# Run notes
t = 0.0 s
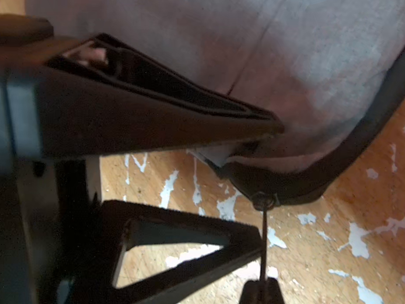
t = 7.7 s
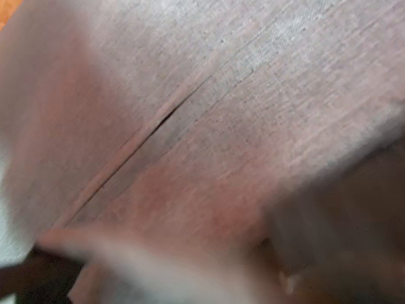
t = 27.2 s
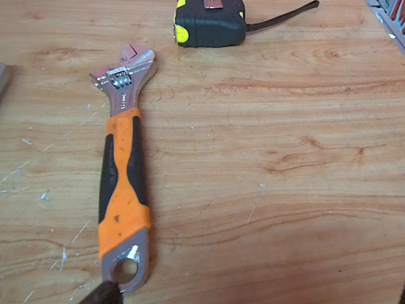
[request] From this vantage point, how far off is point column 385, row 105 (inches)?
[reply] 9.9
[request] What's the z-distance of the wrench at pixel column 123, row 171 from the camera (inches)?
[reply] 8.2
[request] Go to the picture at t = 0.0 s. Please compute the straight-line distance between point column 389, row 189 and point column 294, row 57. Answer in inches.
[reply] 3.4
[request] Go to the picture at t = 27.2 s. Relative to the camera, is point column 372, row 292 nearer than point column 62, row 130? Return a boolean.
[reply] true
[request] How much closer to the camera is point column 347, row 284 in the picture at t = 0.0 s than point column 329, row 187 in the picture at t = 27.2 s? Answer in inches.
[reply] 2.2
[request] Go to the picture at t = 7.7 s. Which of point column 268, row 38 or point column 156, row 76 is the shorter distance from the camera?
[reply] point column 268, row 38
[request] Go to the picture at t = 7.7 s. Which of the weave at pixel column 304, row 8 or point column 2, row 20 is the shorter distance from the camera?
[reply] weave at pixel column 304, row 8
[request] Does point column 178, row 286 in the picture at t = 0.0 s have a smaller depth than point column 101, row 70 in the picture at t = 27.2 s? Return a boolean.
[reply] true
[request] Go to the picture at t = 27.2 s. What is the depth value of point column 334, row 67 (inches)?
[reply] 11.4
